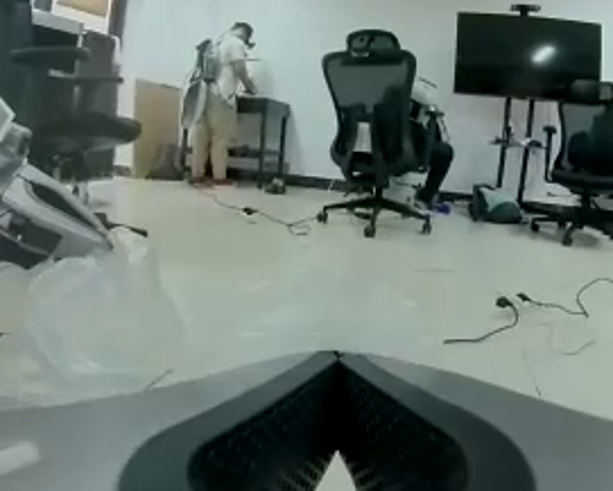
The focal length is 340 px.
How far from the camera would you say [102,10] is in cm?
269.5

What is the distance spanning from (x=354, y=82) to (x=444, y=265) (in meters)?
1.007

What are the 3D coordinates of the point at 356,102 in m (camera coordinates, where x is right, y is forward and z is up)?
(0.247, 1.627, 0.726)

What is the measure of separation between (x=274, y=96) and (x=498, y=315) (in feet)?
10.123

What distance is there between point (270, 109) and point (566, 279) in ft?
8.825

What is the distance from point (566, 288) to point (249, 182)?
2.929m

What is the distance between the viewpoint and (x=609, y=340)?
2.479ft

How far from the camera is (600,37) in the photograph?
1771 mm

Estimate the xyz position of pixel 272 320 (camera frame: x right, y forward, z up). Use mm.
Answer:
(-92, 930, -202)

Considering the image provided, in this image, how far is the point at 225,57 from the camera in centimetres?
266.4

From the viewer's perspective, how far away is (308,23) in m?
2.971

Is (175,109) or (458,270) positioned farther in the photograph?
(175,109)

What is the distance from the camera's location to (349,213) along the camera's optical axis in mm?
2346

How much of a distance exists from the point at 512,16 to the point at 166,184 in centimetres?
333.2

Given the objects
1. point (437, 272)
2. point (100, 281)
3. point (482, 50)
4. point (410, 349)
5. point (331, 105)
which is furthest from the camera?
point (331, 105)

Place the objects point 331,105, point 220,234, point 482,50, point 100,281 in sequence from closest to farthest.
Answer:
point 100,281 < point 220,234 < point 482,50 < point 331,105

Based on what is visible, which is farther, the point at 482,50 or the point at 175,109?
the point at 175,109

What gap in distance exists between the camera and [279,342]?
82.3cm

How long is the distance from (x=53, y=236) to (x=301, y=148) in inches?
128.69

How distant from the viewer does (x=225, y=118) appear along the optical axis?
2.892 metres

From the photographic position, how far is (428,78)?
2711 mm

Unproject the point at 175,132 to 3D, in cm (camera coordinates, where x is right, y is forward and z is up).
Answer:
(-142.8, 345.5, 117.9)

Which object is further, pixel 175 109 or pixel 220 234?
pixel 175 109
